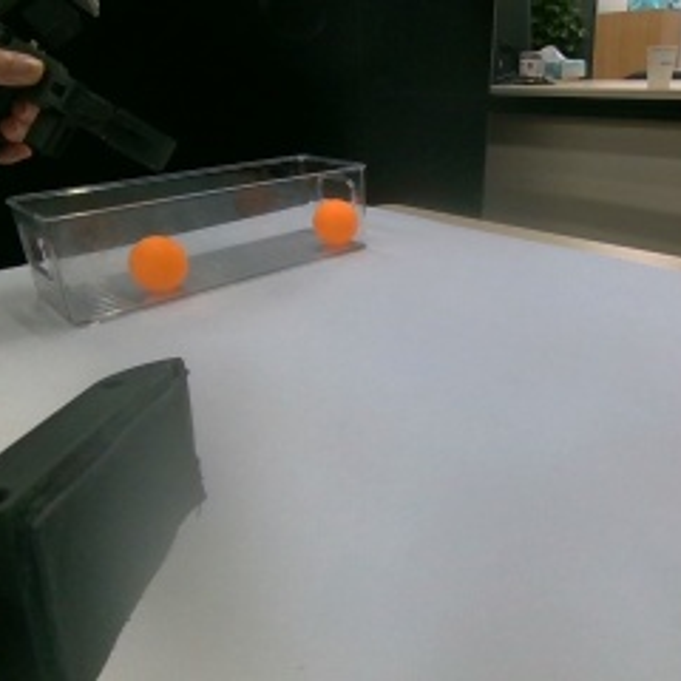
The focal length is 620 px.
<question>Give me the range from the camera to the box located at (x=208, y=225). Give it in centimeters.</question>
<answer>43.6 centimeters</answer>
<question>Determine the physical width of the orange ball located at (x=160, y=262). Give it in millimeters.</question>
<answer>39 millimeters</answer>
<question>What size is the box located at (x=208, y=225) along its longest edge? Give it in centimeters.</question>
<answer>24.6 centimeters</answer>
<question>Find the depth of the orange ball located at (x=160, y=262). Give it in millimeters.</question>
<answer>420 millimeters</answer>
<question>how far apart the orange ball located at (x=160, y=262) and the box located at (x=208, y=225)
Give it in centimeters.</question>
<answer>4.3 centimeters</answer>
